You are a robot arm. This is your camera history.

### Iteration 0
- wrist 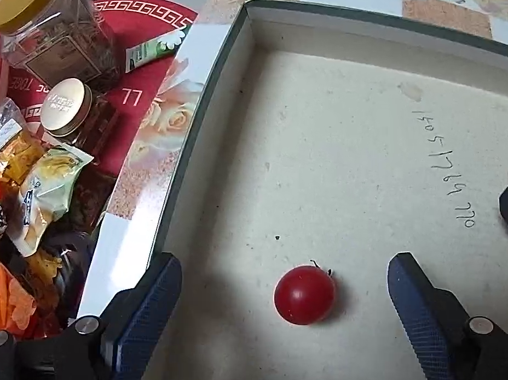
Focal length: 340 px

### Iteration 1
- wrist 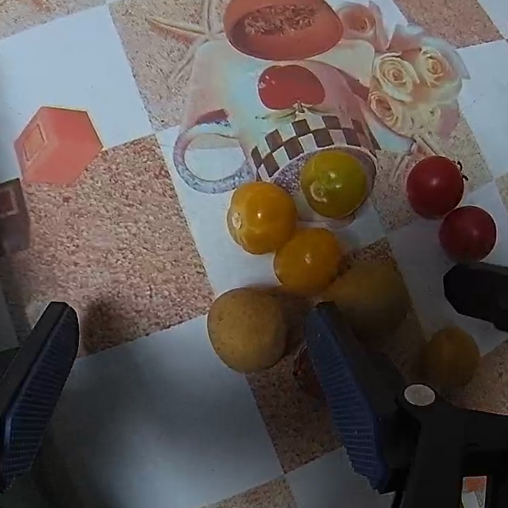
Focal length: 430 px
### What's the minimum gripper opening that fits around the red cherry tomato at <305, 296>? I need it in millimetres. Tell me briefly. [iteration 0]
24 mm wide.

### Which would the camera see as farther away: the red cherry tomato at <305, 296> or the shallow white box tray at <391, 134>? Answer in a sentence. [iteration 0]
I think the shallow white box tray.

